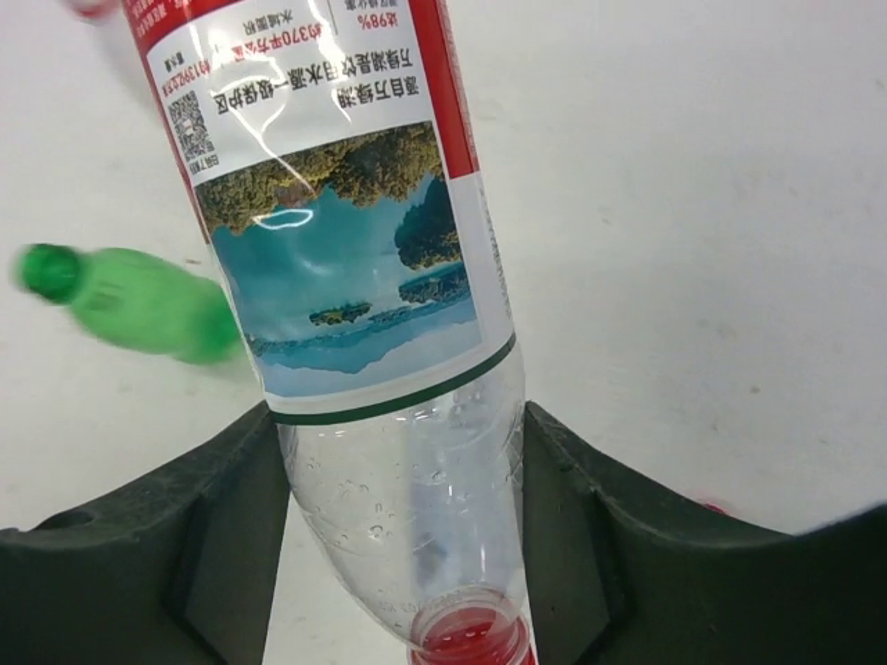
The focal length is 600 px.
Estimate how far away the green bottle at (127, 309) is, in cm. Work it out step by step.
Physical size: about 5.5 cm
Edges: (118, 346), (142, 253)
Size in the image = sqrt((142 - 118)^2 + (346 - 253)^2) = 96 px
Depth = focal length * physical size / size in the image = 600 * 5.5 / 96 = 34.4 cm
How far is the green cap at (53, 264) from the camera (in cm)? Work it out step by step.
Physical size: about 2.7 cm
Edges: (39, 294), (63, 245)
Size in the image = sqrt((63 - 39)^2 + (294 - 245)^2) = 55 px
Depth = focal length * physical size / size in the image = 600 * 2.7 / 55 = 29.5 cm
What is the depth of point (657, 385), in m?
0.354
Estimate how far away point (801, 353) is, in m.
0.336
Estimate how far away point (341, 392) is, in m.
0.111
